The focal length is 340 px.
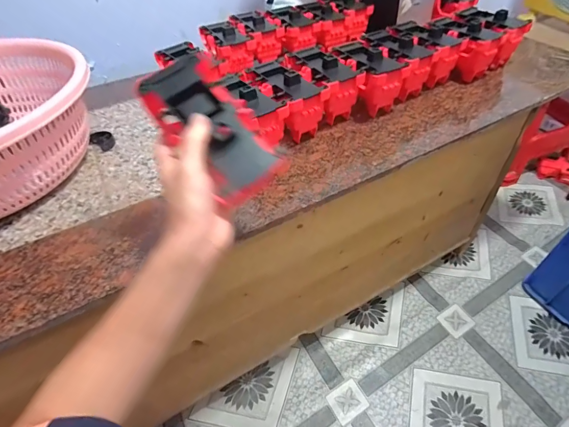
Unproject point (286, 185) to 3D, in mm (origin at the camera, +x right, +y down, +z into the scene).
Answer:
(3, -41, 500)

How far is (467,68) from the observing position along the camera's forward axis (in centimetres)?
64.8

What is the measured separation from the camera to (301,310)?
2.625 ft

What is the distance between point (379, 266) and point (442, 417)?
400mm

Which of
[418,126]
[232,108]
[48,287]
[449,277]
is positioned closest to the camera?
[232,108]

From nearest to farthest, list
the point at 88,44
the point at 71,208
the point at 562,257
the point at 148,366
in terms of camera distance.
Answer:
1. the point at 148,366
2. the point at 71,208
3. the point at 562,257
4. the point at 88,44

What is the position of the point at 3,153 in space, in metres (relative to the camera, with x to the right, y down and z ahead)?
(-0.325, -0.070, 0.416)

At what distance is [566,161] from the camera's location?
4.167 feet

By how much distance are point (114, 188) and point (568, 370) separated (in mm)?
1159

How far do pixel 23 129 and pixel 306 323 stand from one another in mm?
677

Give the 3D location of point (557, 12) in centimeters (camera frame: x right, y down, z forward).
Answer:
(89.1, -65.5, 103.6)

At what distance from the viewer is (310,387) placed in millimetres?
892

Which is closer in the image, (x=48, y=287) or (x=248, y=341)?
(x=48, y=287)

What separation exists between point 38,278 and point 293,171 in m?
0.35

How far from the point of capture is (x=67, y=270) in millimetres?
422

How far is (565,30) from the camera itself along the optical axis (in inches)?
44.45

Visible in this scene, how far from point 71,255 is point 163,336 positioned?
0.21 meters

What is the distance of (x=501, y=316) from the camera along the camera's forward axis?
3.144 ft

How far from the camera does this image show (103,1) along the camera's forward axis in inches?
54.17

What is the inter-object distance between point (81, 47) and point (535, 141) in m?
1.81

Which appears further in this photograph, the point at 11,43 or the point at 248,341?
the point at 248,341

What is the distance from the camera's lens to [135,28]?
1531 millimetres

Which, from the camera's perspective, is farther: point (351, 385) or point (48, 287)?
point (351, 385)
